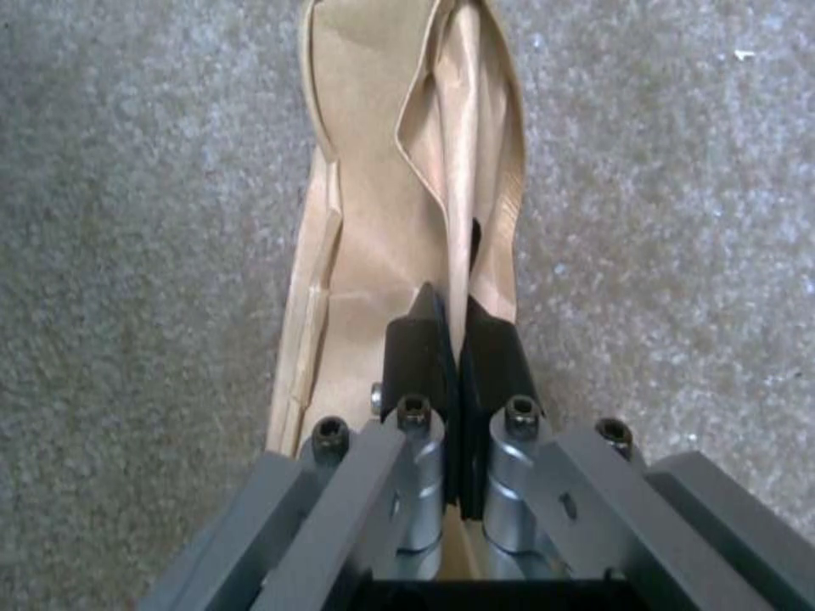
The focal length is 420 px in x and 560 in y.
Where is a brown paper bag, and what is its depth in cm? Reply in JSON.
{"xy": [457, 113], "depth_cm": 12.9}
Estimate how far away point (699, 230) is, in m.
0.17
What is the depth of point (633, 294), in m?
0.16
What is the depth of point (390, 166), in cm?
14.6
